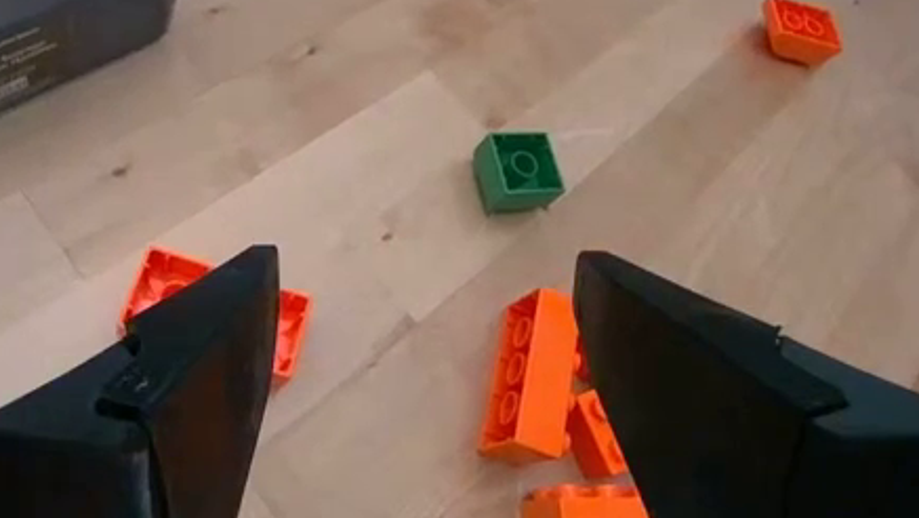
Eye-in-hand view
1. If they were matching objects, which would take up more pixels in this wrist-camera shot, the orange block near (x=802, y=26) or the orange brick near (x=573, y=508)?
the orange brick
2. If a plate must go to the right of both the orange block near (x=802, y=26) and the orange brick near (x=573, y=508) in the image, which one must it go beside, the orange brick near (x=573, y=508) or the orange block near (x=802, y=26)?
the orange block
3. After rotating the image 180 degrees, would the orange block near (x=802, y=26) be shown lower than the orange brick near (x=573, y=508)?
yes
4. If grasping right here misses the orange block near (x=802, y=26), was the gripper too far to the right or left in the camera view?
left
